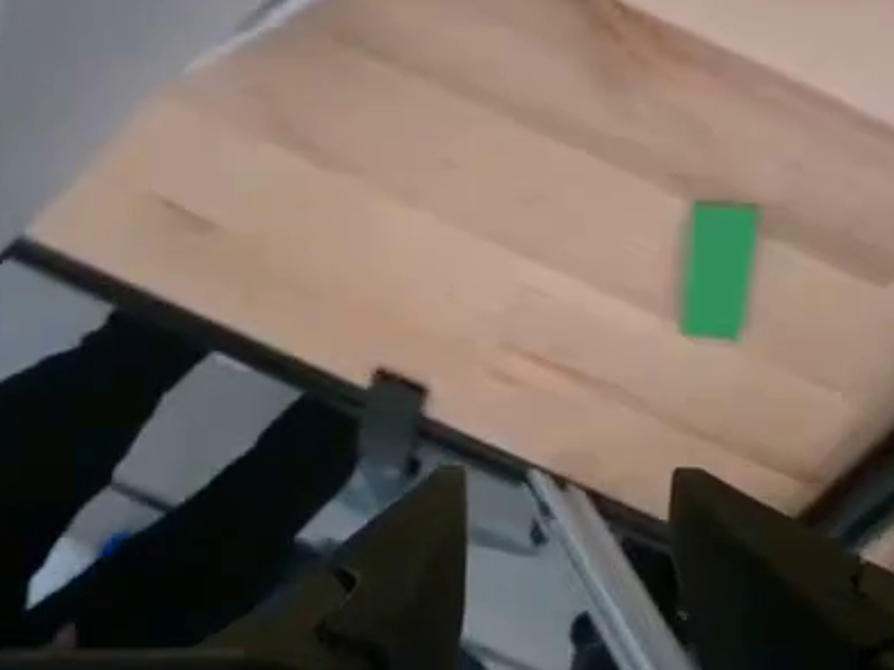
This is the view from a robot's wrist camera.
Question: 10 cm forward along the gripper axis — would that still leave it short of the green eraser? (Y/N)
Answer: Y

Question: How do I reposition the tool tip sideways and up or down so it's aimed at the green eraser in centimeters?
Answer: Right: 5.7 cm / up: 1.6 cm

